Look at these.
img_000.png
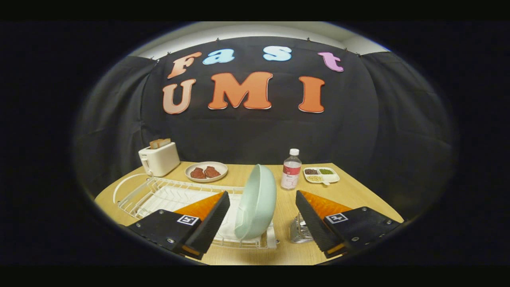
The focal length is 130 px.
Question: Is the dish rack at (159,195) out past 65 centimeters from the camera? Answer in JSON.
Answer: {"value": false}

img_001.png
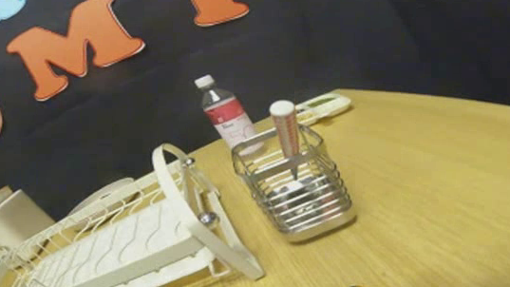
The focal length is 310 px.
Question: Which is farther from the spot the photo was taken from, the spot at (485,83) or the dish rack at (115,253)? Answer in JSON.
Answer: {"value": "spot at (485,83)"}

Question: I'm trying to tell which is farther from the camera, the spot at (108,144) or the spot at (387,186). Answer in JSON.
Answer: {"value": "spot at (108,144)"}

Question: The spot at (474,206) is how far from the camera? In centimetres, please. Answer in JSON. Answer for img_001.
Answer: {"value_cm": 21.1}

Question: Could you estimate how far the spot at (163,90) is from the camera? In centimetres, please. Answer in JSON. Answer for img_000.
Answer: {"value_cm": 57.1}

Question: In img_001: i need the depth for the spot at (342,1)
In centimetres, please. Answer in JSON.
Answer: {"value_cm": 76.5}

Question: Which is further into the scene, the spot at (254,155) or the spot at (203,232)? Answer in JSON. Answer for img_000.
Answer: {"value": "spot at (254,155)"}

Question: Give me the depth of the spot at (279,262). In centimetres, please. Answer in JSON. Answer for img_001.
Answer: {"value_cm": 24.1}

